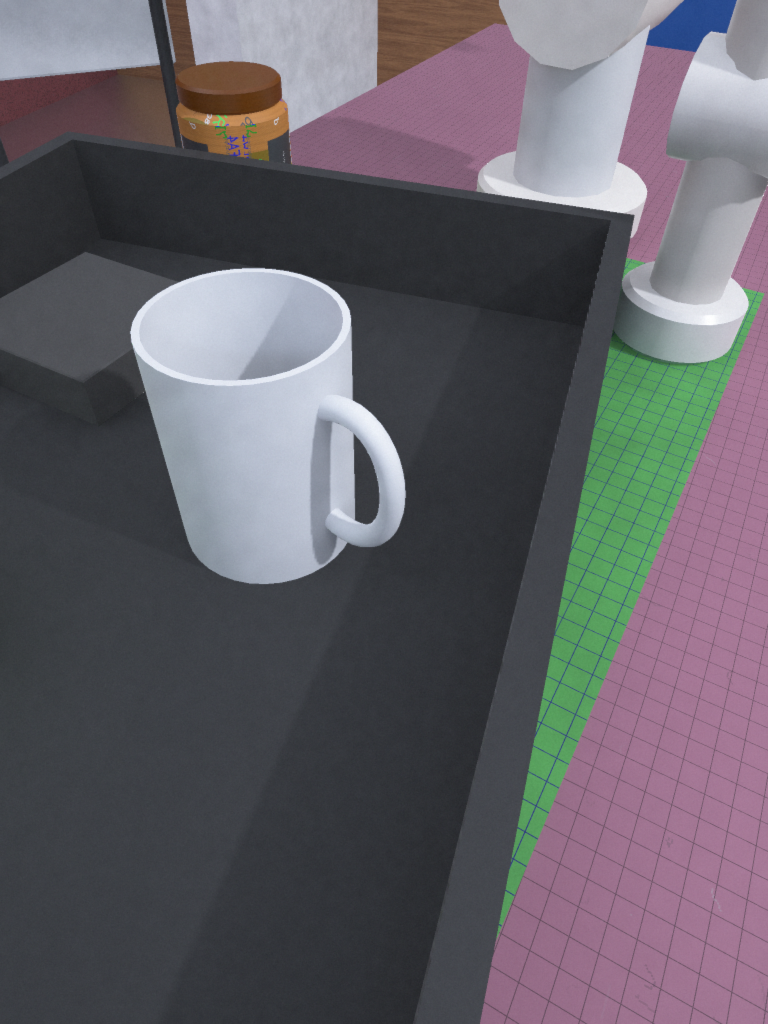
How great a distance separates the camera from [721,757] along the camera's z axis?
0.266 meters

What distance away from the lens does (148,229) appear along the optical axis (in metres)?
0.525

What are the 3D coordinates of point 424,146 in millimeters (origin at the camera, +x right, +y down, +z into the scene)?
(41, -368, 703)

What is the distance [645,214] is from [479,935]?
1.973 ft

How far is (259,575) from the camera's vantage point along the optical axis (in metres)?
0.311

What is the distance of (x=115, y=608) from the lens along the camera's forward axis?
30.4 cm

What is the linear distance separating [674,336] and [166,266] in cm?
35.8

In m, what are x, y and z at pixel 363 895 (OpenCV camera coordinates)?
(-0.007, 0.125, 0.228)

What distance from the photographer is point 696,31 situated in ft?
5.504

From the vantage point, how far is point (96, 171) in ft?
1.655

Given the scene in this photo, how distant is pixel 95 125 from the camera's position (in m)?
3.157

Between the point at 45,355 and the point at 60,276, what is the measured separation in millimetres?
89

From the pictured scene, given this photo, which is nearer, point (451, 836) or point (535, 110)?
point (451, 836)

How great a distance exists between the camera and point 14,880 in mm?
229

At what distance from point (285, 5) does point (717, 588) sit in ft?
8.421

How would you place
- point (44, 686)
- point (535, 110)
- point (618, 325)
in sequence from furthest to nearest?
point (535, 110) → point (618, 325) → point (44, 686)

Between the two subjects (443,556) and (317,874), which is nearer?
(317,874)

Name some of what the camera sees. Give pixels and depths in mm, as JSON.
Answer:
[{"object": "box", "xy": [77, 336], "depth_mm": 395}]
